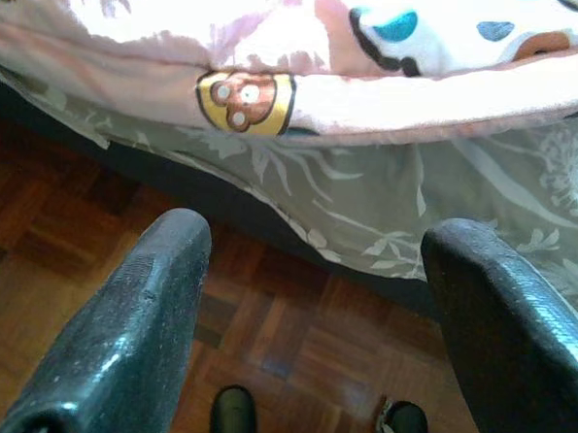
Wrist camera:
distance from camera to point (453, 351)? In centimeters, please.
Answer: 8.9 centimeters
I need to know which of point (222, 71) and point (140, 269) is farther from the camera.
Answer: point (222, 71)
Can you estimate how far point (335, 421) is from point (453, 351)? In centimeters, please.
Answer: 65.1 centimeters
Between point (222, 71) and point (465, 384), what's the distance? In centimeters, please.
Answer: 23.8 centimeters
